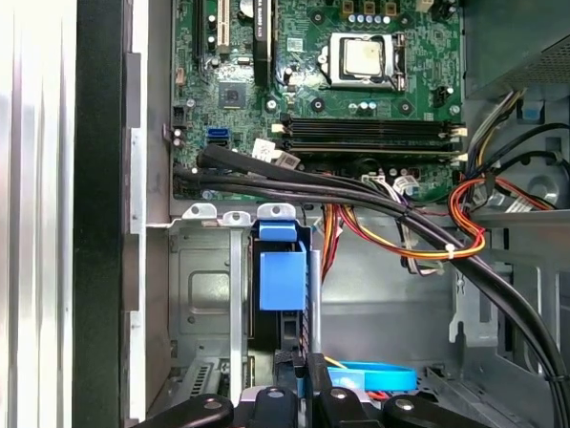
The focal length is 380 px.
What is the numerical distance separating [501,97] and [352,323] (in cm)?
23.8

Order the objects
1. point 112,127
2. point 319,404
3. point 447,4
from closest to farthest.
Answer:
point 319,404 → point 112,127 → point 447,4

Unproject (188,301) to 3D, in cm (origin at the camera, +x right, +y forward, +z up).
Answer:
(-8.2, 31.7, -7.4)

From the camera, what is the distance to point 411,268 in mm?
280

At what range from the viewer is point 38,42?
0.32 meters

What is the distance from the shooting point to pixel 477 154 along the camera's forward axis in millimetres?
321

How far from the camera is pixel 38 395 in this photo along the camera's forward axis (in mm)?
312

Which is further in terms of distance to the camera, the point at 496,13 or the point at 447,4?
the point at 447,4

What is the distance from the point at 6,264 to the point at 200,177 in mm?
197

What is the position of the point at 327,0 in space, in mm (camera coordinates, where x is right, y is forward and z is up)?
(36, 319, 180)

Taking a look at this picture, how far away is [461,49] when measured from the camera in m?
0.33

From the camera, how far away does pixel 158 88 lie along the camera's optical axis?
27.2cm

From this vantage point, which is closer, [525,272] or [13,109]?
[525,272]

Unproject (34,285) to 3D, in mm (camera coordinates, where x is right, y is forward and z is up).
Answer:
(-213, 314, -61)

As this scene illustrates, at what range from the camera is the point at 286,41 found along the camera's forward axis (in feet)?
1.05

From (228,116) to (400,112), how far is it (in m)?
0.15

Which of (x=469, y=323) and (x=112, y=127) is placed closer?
(x=112, y=127)

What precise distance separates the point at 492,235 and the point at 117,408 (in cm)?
27.2

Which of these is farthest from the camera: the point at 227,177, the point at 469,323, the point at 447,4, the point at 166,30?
the point at 447,4

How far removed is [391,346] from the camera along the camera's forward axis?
1.091 feet

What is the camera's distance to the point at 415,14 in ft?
1.08

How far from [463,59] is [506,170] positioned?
10.5 centimetres

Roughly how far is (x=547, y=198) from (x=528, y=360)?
0.469 feet
